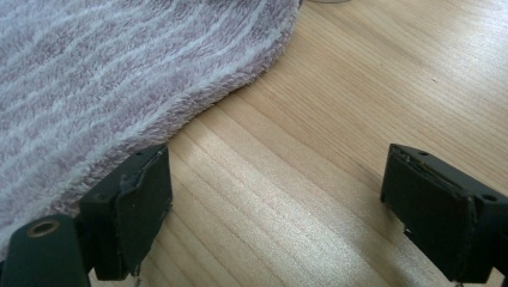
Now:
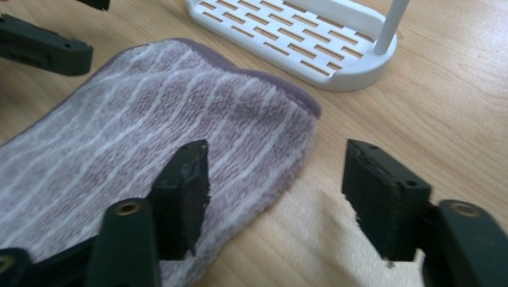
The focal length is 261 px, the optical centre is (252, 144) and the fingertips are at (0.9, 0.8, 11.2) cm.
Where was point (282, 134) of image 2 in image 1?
[261, 12]
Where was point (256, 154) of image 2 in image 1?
[233, 38]
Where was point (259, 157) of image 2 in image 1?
[236, 40]
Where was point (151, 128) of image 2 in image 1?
[121, 9]
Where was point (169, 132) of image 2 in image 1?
[141, 13]
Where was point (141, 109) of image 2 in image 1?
out of view
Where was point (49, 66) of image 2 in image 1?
out of view
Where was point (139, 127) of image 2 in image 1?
[107, 7]
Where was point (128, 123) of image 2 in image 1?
[95, 3]
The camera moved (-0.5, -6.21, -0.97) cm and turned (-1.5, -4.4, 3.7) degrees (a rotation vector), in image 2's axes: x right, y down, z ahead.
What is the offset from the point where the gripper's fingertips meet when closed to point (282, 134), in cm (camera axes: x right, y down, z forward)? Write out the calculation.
Match in image 1: (261, 12)
Lens distortion: small
Without the rotation = (261, 12) rotated by (1.5, 4.4, -3.7) degrees = (272, 2)
Shift in y = 2 - 134 = -132 px
Pixels from centre = 2 - 144 = -142 px
Depth = (focal length * move down - pixels from centre * move ahead) / shift = (261 * (-6.21) - (-142) * (-0.97)) / (-132) = (-1620.81 - 137.74) / (-132) = -1758.55 / (-132) = 13.3 cm
Right of the camera = (x - centre x) * depth / focal length = (282 - 252) * 13.3 / 261 = 1.5 cm
Down from the camera = (y - centre y) * depth / focal length = (134 - 144) * 13.3 / 261 = -0.5 cm
Offset = (right, down, depth) - fingertips = (1.5, -0.5, 13.3) - (0.9, 0.8, 11.2) = (0.6, -1.3, 2.1) cm
Would closing now pinch that exact spot? no
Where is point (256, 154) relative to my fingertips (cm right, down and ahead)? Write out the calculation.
Match in image 1: (233, 38)
Lens distortion: small
Without the rotation = (233, 38) rotated by (1.5, 4.4, -3.7) degrees = (246, 31)
Shift in y = 31 - 154 = -123 px
Pixels from centre = 31 - 144 = -113 px
Depth = (focal length * move down - pixels from centre * move ahead) / shift = (261 * (-6.21) - (-113) * (-0.97)) / (-123) = (-1620.81 - 109.61) / (-123) = -1730.42 / (-123) = 14.1 cm
Right of the camera = (x - centre x) * depth / focal length = (256 - 252) * 14.1 / 261 = 0.2 cm
Down from the camera = (y - centre y) * depth / focal length = (154 - 144) * 14.1 / 261 = 0.5 cm
Offset = (right, down, depth) - fingertips = (0.2, 0.5, 14.1) - (0.9, 0.8, 11.2) = (-0.7, -0.3, 2.9) cm
Would closing now pinch that exact spot? no
